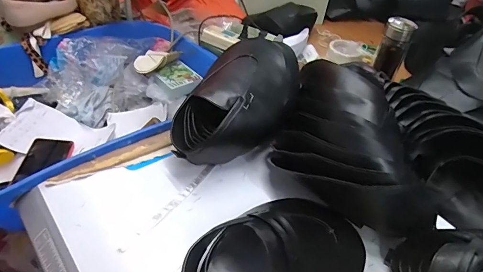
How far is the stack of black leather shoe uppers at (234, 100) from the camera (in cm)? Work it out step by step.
Edges: (285, 44), (192, 163)
Real size ≈ 25.8 cm
Size in pixels = √((285 - 192)² + (163 - 44)²) = 151 px
Focal length ≈ 370 px
Distance = focal length · real size / size in pixels = 370 · 25.8 / 151 = 63.2 cm
